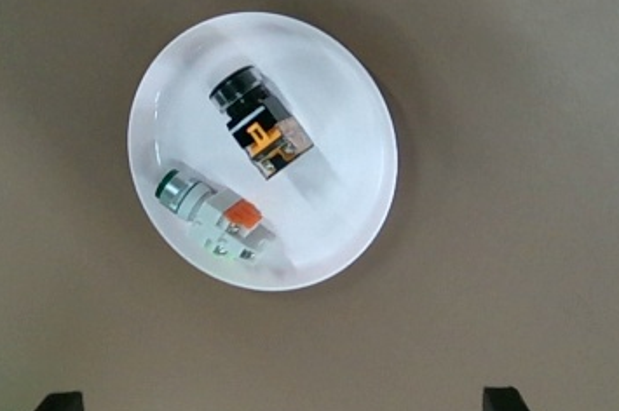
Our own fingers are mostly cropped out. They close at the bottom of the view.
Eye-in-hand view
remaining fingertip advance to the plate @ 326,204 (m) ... 0.279
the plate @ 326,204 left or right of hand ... right
